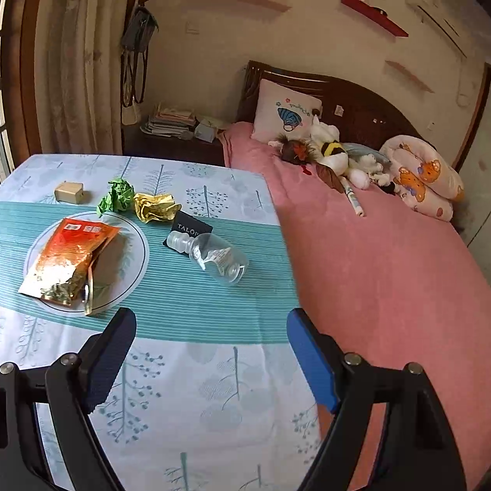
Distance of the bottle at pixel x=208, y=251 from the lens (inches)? 14.1 in
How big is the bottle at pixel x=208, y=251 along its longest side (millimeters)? 118 mm
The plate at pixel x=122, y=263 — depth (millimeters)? 355 mm
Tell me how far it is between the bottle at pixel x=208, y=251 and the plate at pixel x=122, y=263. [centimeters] 13.8 cm
